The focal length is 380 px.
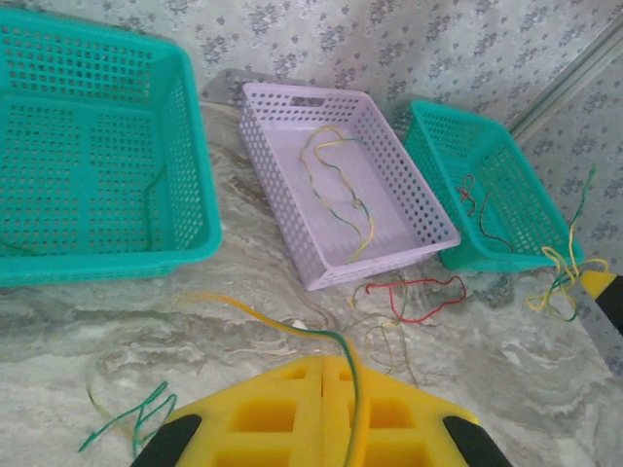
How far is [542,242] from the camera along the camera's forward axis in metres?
0.711

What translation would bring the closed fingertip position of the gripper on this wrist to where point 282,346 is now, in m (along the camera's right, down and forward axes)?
(-0.042, 0.102, 0.372)

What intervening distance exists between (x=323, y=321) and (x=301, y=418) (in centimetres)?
45.1

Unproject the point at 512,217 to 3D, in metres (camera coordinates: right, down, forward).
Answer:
(0.398, -0.034, 0.769)

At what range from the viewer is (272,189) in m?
0.554

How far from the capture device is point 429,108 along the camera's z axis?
735 millimetres

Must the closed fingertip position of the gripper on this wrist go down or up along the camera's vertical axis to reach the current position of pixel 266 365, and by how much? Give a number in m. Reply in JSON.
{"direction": "down", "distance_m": 0.118}

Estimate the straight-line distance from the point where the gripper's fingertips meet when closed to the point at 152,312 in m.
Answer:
0.385

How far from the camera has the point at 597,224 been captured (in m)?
0.773

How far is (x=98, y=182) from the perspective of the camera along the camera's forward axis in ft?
1.596

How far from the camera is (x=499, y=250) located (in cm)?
73.7

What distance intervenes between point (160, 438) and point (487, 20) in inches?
30.88

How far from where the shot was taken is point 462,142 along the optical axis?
32.65 inches

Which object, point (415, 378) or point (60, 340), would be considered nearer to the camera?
point (60, 340)

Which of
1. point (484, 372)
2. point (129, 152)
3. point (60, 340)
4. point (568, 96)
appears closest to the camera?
point (60, 340)

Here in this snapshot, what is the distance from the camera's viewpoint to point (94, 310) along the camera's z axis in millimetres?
404

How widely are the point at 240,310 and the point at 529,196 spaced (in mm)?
606

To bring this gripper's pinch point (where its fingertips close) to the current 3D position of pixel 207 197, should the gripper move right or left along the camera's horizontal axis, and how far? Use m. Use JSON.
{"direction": "left", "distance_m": 0.118}

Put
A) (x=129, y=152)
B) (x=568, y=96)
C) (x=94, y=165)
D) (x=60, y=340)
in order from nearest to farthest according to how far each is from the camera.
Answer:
(x=60, y=340), (x=94, y=165), (x=129, y=152), (x=568, y=96)

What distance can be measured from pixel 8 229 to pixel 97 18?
0.978 ft

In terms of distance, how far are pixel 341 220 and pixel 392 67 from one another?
305 mm

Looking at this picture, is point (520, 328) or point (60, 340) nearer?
point (60, 340)

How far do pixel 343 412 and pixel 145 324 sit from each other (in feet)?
1.332

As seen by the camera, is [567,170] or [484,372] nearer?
[484,372]

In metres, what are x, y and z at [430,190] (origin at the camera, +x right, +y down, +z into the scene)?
(0.185, -0.071, 0.616)

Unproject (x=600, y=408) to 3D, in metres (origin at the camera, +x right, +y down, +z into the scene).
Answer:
(0.465, 0.285, 0.619)

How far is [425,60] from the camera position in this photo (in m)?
0.693
